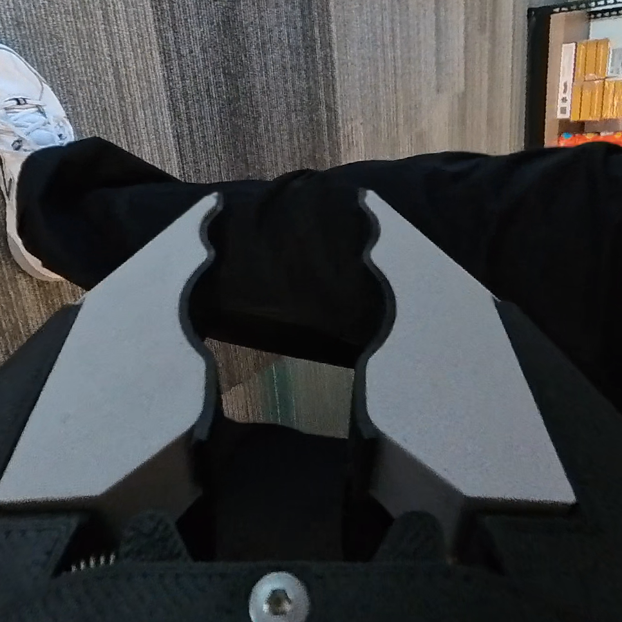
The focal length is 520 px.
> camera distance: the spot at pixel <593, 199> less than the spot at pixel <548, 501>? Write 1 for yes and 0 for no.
0
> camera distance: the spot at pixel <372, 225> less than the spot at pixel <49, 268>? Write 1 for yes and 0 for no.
1
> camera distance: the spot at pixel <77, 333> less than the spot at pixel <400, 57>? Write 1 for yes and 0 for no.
1
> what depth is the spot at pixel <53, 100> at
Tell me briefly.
The depth is 58.7 cm.
